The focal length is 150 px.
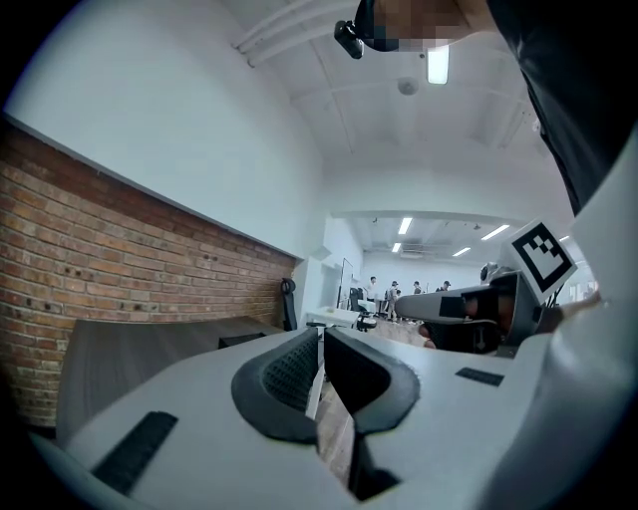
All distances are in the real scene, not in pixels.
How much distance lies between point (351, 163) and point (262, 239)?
5.820 feet

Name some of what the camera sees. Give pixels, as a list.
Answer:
- container (243, 341)
- table (131, 349)

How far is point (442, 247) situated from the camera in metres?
4.79

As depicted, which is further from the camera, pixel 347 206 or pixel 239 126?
pixel 347 206

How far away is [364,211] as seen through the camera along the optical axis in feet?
6.05

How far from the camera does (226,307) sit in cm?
101.9

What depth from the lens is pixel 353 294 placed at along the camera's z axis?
310.1 cm

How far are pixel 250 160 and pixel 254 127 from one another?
31.1 centimetres

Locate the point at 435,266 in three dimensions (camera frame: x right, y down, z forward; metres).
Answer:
(4.397, 0.490, 4.841)

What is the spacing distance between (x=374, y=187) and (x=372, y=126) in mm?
905

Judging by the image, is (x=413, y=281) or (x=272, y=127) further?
(x=413, y=281)

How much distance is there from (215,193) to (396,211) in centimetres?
183.7

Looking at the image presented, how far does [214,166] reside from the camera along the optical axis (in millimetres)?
733

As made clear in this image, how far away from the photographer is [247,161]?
0.95 metres

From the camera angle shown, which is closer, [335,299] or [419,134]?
[419,134]

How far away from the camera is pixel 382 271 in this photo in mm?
5340

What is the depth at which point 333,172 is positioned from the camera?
210.3 cm

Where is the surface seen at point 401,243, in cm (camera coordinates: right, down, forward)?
(303.4, -36.9, 511.3)
